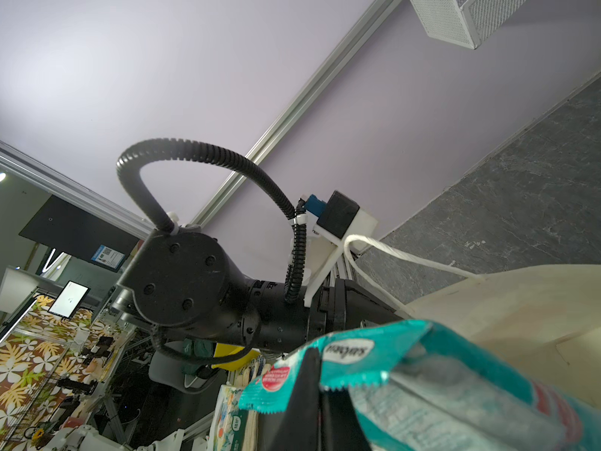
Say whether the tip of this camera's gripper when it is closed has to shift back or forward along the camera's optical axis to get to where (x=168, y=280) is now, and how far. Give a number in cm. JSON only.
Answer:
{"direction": "forward", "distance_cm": 8.2}

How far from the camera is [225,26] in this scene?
0.443 meters

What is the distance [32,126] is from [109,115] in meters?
0.157

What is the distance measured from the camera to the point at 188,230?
0.195 m

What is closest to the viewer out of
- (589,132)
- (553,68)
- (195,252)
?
(195,252)

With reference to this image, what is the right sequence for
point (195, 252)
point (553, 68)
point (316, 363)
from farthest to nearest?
point (553, 68), point (195, 252), point (316, 363)

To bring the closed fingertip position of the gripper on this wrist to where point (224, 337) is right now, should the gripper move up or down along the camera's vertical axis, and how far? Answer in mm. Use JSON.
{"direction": "down", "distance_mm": 35}

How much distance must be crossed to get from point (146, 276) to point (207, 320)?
0.050m

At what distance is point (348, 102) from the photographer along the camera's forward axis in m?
0.509

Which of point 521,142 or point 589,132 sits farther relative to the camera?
point 521,142

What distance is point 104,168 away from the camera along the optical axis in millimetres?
608

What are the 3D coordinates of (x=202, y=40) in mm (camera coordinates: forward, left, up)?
(456, 173, 310)

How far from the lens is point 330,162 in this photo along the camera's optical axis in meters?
0.588

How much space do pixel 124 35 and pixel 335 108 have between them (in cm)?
39.2

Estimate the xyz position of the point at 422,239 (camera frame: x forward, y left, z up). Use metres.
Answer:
(0.577, -0.289, -0.031)

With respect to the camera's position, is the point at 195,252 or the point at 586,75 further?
the point at 586,75

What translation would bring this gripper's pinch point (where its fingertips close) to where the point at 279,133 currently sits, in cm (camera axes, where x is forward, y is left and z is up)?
(43.5, 4.8, 22.9)

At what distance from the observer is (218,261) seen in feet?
0.598

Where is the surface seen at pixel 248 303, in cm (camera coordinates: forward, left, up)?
(22.0, 4.3, -6.1)

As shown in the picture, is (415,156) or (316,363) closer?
(316,363)

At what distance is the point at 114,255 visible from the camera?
2.657 feet

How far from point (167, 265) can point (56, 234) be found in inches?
30.80

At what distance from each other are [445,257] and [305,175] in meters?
0.353

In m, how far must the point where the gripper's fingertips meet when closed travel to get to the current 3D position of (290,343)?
0.130

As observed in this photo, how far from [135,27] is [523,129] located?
80.4cm

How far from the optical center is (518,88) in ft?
1.614

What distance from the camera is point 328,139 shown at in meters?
0.555
